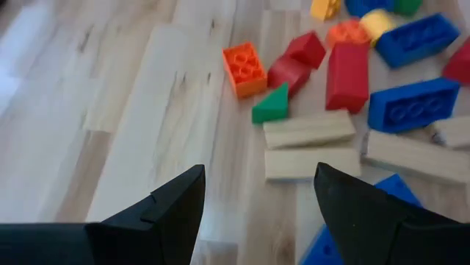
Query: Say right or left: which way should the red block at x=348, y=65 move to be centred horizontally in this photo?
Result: left
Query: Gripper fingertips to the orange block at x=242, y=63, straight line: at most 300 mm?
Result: yep
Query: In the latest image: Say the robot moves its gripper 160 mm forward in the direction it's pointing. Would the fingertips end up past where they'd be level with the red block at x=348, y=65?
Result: yep
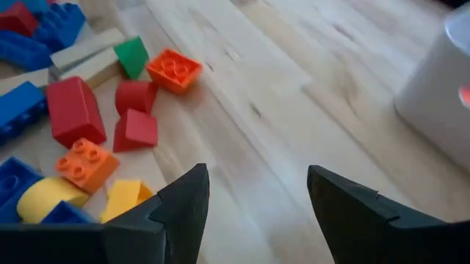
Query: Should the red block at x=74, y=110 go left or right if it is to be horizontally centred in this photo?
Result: right
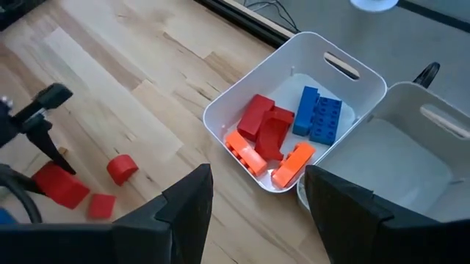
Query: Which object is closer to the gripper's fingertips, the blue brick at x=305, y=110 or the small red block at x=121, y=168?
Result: the blue brick
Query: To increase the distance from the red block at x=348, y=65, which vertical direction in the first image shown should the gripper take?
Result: down
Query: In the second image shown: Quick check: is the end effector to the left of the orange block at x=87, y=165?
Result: nope
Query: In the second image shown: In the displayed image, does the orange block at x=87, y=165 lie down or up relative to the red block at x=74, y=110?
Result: down
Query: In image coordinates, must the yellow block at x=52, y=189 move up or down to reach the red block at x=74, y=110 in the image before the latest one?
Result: up
